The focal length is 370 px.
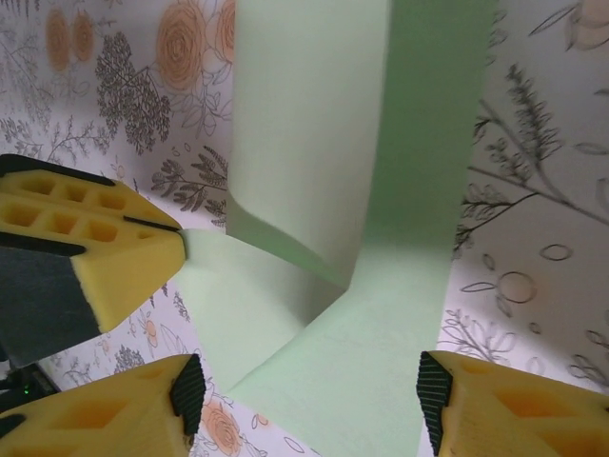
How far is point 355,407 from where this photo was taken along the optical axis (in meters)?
0.143

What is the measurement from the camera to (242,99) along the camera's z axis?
15.5 centimetres

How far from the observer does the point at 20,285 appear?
0.110m

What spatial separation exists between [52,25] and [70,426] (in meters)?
0.295

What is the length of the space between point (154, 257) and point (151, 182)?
0.294 ft

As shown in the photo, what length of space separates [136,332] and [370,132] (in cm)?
21.2

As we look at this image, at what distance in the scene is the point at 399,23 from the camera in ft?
0.362

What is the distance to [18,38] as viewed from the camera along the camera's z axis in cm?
30.1

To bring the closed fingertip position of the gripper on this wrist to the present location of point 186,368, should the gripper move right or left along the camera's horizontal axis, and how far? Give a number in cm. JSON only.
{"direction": "left", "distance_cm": 2.8}

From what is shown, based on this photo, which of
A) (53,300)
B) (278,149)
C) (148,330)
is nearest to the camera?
(53,300)

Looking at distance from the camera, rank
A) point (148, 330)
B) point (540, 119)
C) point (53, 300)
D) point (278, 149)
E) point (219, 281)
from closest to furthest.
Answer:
point (540, 119)
point (53, 300)
point (278, 149)
point (219, 281)
point (148, 330)

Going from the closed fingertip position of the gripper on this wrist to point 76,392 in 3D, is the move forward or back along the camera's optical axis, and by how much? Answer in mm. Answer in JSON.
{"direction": "back", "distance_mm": 23}

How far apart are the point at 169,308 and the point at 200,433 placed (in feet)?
0.250

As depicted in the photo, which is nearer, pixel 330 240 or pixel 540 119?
pixel 540 119

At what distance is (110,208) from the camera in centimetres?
14.5

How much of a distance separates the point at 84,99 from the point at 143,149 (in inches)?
3.11

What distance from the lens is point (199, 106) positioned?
0.173 metres

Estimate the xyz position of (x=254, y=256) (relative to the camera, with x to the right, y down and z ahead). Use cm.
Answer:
(-2.3, 1.2, 16.1)

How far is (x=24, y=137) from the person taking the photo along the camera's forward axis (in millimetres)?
330

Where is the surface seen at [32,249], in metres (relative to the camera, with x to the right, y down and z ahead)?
(-0.079, 0.006, 0.106)

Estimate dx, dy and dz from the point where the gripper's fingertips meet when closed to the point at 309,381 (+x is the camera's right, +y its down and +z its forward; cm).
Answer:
(0.0, 2.9, 6.2)

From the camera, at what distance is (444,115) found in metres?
0.106

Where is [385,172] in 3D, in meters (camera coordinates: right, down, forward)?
(0.025, -0.018, 0.120)

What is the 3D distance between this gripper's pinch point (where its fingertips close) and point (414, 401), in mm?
54

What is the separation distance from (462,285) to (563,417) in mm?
51

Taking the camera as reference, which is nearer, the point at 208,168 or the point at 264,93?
the point at 264,93

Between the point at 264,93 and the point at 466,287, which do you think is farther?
the point at 264,93
